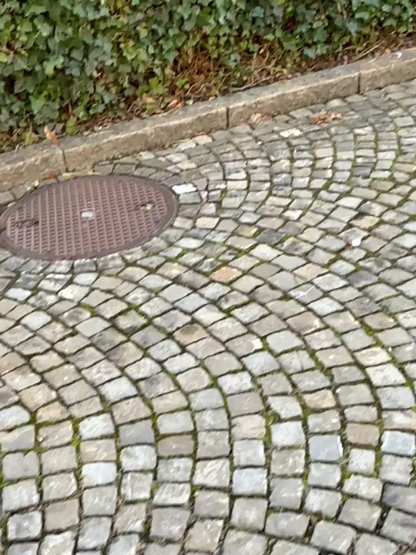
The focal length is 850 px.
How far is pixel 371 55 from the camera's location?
4.68 metres

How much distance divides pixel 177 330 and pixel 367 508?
3.09ft

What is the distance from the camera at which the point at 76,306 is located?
9.52ft

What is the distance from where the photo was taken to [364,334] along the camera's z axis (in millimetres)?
2655

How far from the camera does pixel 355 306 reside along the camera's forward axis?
2.80m

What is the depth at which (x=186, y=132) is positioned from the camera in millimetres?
4114

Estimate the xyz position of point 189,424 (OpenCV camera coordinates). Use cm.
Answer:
(-5, 40, 232)

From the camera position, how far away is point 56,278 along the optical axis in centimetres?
308

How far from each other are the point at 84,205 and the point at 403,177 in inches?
52.1

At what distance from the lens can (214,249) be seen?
3.19 m

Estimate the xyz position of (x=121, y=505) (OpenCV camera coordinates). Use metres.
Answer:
(-0.21, 0.56, 2.07)

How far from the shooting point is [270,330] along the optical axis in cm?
270

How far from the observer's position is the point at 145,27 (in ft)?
13.3

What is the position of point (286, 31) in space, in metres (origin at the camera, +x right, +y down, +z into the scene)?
(0.39, -1.21, 4.39)
